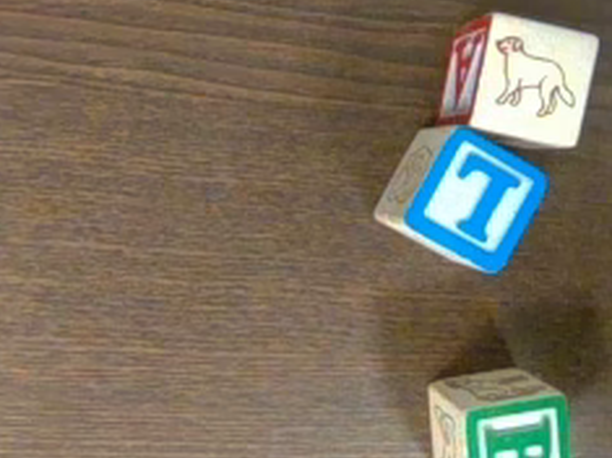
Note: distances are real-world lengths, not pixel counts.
The distance from the spot at column 467, row 113 to the spot at column 334, row 45 is 4.5 cm.
Measured from the camera, the spot at column 121, row 303 is 24.3 cm away.
The distance between the lens and the spot at column 457, row 303 is 26.1 cm.
From the lens, the spot at column 467, row 113 is about 23.0 cm away.
